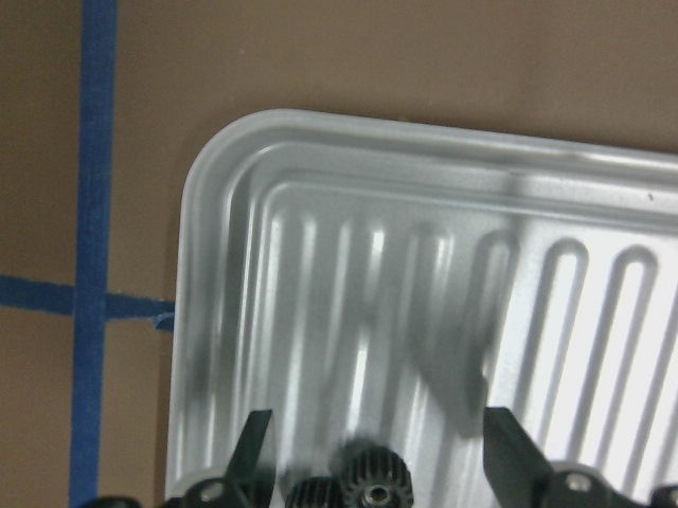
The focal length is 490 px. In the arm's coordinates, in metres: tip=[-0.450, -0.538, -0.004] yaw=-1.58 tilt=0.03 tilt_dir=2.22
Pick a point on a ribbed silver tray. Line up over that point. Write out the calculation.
Ribbed silver tray: pixel (318, 266)
Where the gripper would land: (377, 431)
Offset right in the picture ≈ -0.018 m
Offset up in the picture ≈ 0.056 m
Picture right, in the arm's axes = (cos(yaw), sin(yaw)) = (cos(-1.58), sin(-1.58)) = (-0.009, -1.000)
Picture up, in the arm's axes = (-sin(yaw), cos(yaw)) = (1.000, -0.009)
Move = offset right × picture right + offset up × picture up = -0.018 × (-0.009, -1.000) + 0.056 × (1.000, -0.009) = (0.056, 0.017) m
Target = tip + move = (-0.450, -0.538) + (0.056, 0.017) = (-0.394, -0.521) m
Length of the move = √(0.056² + 0.017²) = 0.059 m
Lined up to begin with (within 0.02 m)? 0.059 ≥ 0.02, so no
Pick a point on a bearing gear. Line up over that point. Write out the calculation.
Bearing gear: pixel (371, 485)
Where the gripper would land: (377, 431)
Offset right in the picture ≈ -0.003 m
Offset up in the picture ≈ -0.010 m
Picture right, in the arm's axes = (cos(yaw), sin(yaw)) = (cos(-1.58), sin(-1.58)) = (-0.009, -1.000)
Picture up, in the arm's axes = (-sin(yaw), cos(yaw)) = (1.000, -0.009)
Move = offset right × picture right + offset up × picture up = -0.003 × (-0.009, -1.000) + (-0.010) × (1.000, -0.009) = (-0.010, 0.003) m
Target = tip + move = (-0.450, -0.538) + (-0.010, 0.003) = (-0.460, -0.535) m
Length of the move = √((-0.010)² + 0.003²) = 0.010 m
Lined up to begin with (within 0.02 m)? 0.010 < 0.02, so yes
